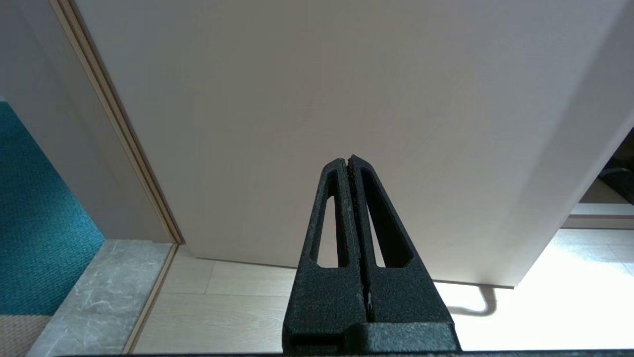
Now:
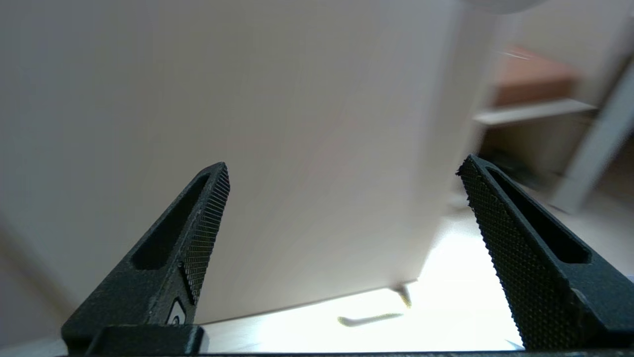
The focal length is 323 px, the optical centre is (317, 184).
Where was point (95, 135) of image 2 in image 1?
[220, 44]
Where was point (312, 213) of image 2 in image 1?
[409, 173]
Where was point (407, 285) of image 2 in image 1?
[496, 289]
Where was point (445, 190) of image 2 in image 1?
[578, 181]
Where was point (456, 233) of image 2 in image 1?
[571, 247]
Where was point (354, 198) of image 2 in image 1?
[460, 166]
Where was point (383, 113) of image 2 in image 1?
[524, 65]
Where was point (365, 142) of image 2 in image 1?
[491, 99]
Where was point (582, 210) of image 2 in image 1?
out of view
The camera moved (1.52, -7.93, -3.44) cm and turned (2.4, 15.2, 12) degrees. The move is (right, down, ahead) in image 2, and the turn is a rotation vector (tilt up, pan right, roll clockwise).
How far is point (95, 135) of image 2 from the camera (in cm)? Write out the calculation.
In image 1: (220, 44)
Lens distortion: small
Without the rotation = (220, 44) rotated by (-2.4, -15.2, -12) degrees = (88, 77)
Shift in y = 77 − 135 = -58 px
Pixels from centre = 77 − 184 = -107 px
Depth = (focal length × move down − pixels from centre × move ahead) / shift = (323 × (-7.93) − (-107) × (-3.44)) / (-58) = (-2561.39 − 368.08) / (-58) = -2929.47 / (-58) = 50.5 cm
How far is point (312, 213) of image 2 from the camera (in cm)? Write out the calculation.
In image 1: (409, 173)
Lens distortion: small
Without the rotation = (409, 173) rotated by (-2.4, -15.2, -12) degrees = (319, 177)
Shift in y = 177 − 213 = -36 px
Pixels from centre = 177 − 184 = -7 px
Depth = (focal length × move down − pixels from centre × move ahead) / shift = (323 × (-7.93) − (-7) × (-3.44)) / (-36) = (-2561.39 − 24.08) / (-36) = -2585.47 / (-36) = 71.8 cm
